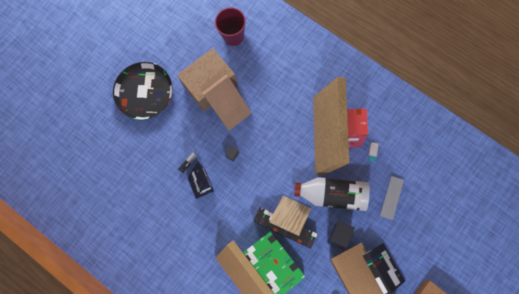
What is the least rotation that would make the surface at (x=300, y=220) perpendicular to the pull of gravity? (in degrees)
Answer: 41
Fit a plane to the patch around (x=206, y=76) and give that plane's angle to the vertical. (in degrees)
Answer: 90
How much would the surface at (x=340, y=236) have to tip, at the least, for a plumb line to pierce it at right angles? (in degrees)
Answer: 0
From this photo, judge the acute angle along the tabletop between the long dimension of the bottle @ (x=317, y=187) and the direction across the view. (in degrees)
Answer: 6
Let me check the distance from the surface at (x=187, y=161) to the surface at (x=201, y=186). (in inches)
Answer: 3.7
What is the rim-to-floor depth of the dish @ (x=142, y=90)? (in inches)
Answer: 0.7
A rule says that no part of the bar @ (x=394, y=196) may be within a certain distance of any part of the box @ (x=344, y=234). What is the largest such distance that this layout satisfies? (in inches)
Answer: 2.7
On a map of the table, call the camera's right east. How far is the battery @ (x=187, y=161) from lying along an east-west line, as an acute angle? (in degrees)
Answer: 51
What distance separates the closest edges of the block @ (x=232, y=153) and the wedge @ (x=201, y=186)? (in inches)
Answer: 2.1
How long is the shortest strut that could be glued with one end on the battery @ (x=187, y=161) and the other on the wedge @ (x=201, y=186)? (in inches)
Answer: 0.5
